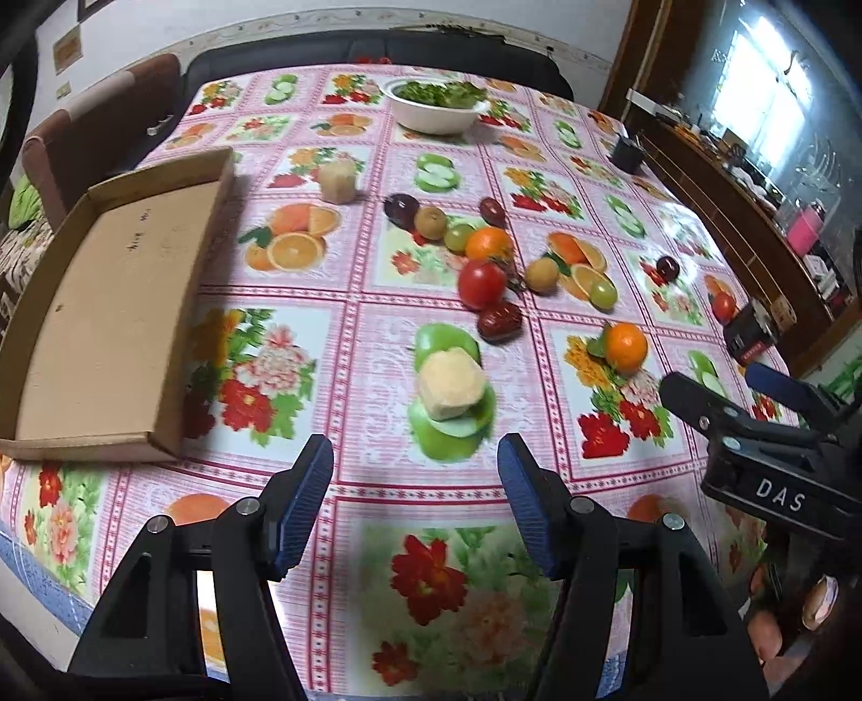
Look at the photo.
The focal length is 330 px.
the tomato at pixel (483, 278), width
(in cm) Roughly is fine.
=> 3 centimetres.
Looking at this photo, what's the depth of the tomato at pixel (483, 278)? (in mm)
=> 198 millimetres.
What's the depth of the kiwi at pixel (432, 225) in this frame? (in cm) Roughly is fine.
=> 23 centimetres.
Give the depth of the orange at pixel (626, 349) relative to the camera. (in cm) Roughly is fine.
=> 18 centimetres.
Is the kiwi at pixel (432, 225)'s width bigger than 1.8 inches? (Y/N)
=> N.
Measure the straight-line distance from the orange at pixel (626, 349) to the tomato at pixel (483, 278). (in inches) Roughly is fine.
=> 4 inches.
